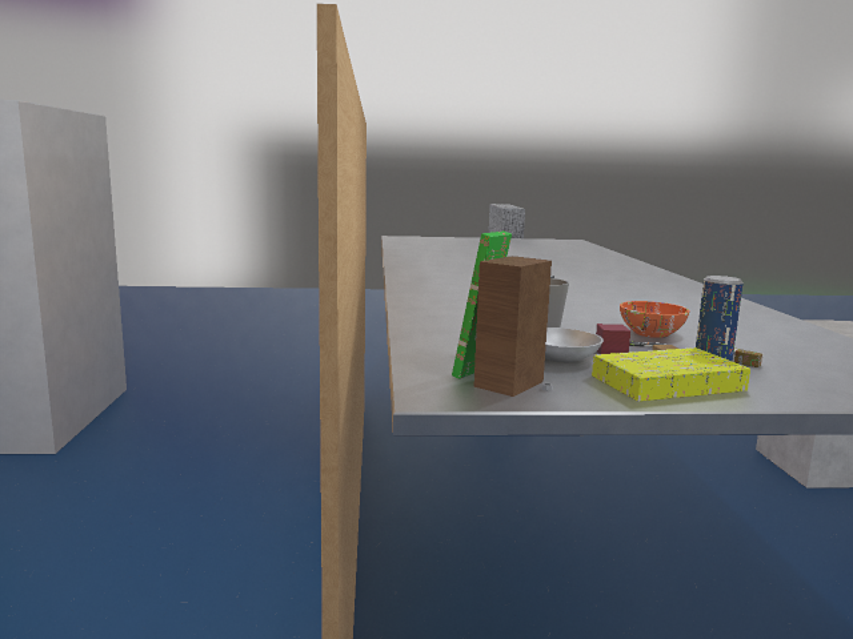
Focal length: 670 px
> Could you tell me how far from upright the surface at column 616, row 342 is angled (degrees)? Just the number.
0
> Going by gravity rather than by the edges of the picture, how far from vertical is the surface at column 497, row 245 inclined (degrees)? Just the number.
11
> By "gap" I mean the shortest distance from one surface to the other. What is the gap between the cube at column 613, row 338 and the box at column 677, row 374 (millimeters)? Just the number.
73
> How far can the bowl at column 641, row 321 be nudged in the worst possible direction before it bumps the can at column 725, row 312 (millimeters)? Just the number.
113
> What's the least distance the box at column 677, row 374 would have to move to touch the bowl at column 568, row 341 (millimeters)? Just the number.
35
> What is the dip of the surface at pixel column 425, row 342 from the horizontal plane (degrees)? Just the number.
0
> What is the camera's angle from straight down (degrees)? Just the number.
77
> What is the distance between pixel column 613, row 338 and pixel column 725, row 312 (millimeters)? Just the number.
164
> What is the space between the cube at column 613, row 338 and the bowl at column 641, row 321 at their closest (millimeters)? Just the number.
87
